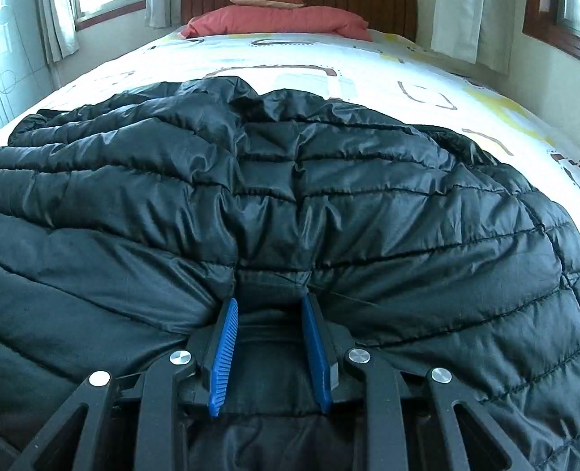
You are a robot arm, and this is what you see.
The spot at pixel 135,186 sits 0.123 m from the camera.
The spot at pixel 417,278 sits 0.122 m from the camera.
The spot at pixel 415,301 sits 0.117 m from the camera.
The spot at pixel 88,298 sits 0.103 m from the camera.
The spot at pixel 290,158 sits 0.156 m from the camera.
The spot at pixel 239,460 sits 0.078 m from the camera.
